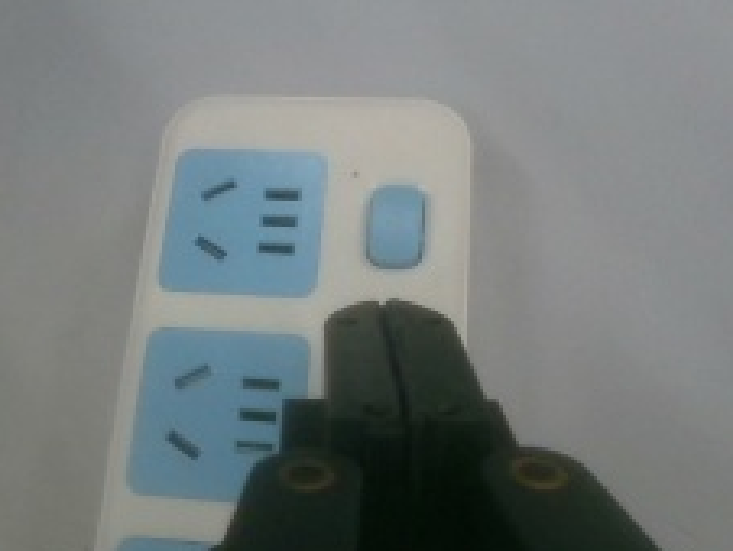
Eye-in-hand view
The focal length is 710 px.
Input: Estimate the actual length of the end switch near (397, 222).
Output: Around 1.8 cm long.
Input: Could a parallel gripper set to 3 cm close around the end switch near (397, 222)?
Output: Yes
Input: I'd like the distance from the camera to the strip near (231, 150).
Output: Approximately 15.8 cm.
